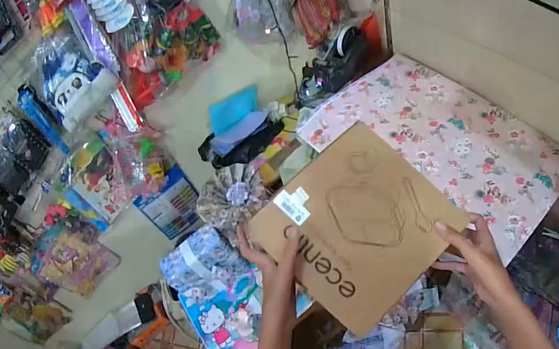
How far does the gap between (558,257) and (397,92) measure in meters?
0.520

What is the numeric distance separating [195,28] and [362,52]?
1.857ft

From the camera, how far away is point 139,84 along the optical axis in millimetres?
1018

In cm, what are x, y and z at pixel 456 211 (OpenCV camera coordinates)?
(22.7, 4.7, 41.1)

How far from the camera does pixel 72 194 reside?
121.9cm

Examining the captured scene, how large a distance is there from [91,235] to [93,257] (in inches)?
5.08

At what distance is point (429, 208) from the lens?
0.412 m

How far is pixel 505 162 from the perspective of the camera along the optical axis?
1.802 feet

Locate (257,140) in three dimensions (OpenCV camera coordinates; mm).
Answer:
(-90, -132, 1391)

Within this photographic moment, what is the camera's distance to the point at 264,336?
1.287 ft

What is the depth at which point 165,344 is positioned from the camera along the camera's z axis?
1.596 m

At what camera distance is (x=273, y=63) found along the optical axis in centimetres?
139.6

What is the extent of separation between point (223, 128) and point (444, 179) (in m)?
1.035

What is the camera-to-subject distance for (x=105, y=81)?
37.55 inches

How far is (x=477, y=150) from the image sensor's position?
58.3cm

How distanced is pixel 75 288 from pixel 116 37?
1.121 metres

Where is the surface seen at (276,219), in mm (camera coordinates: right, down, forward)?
(-5, 57, 453)

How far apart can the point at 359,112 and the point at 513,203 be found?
1.210 ft
